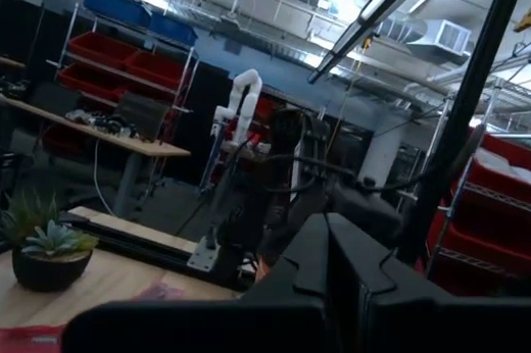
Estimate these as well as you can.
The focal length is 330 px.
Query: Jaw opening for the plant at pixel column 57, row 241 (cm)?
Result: About 4.7 centimetres.
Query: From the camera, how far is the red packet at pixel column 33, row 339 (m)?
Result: It's 0.399 metres away.
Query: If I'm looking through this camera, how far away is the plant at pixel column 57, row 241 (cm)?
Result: It's 47.0 centimetres away.
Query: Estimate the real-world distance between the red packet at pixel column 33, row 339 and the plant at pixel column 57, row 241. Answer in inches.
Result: roughly 5.0 inches
